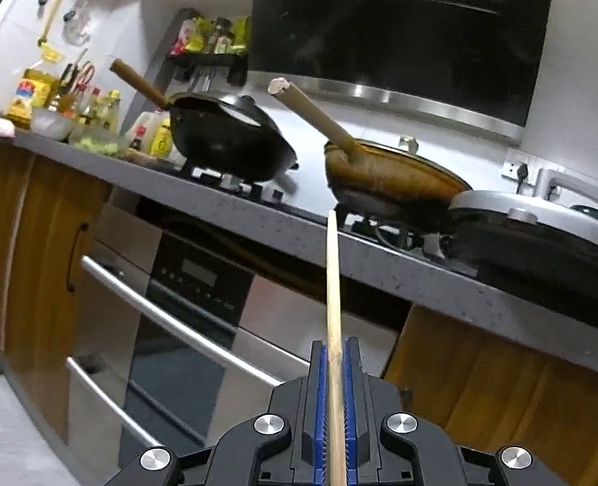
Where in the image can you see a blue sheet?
no blue sheet in view

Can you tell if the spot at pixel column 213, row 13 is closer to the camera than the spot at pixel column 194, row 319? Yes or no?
no

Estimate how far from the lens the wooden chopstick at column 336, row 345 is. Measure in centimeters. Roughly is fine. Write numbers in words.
twelve centimetres

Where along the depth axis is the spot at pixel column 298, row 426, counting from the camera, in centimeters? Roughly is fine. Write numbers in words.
eight centimetres

